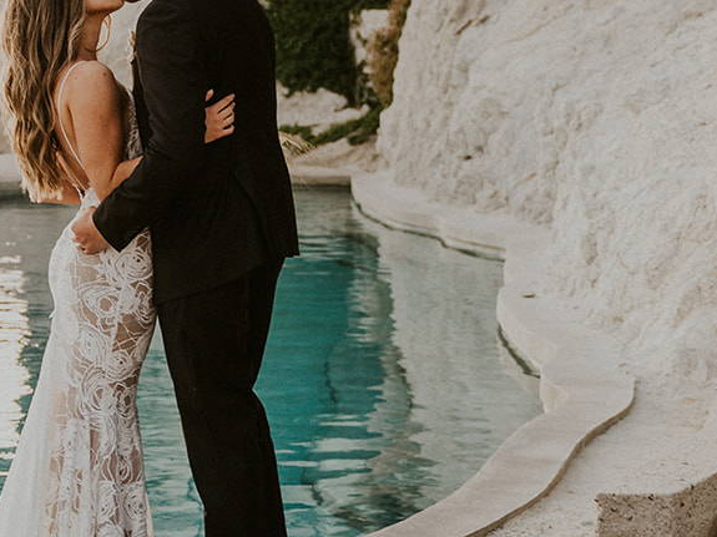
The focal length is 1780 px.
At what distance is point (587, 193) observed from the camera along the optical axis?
12742 millimetres

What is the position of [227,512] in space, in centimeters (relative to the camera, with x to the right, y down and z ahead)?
(-34, 64, 471)

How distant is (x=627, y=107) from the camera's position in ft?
44.8

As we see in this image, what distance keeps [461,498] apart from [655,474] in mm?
1365

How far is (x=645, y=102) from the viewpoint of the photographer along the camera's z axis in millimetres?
13621

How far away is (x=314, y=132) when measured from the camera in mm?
25258

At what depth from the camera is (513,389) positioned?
35.1 ft

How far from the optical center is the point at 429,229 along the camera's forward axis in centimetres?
1777

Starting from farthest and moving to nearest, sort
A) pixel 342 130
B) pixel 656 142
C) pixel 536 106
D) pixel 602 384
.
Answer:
pixel 342 130 > pixel 536 106 > pixel 656 142 > pixel 602 384

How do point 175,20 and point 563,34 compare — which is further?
point 563,34

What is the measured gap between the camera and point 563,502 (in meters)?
7.21

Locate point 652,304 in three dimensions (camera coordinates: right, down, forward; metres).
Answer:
(1.69, 0.20, 10.71)

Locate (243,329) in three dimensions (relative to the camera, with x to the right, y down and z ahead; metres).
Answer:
(-0.30, 0.16, 4.67)

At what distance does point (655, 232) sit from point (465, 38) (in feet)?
30.0

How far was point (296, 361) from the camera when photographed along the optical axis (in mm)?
11424

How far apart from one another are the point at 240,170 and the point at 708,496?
1983mm

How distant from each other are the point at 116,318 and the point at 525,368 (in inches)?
267

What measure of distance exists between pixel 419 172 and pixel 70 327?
601 inches

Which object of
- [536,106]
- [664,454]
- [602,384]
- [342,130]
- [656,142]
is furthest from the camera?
[342,130]

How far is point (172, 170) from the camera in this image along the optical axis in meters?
4.45

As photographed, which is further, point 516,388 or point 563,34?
point 563,34

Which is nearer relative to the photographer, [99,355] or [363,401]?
[99,355]

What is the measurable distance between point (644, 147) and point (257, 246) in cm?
808
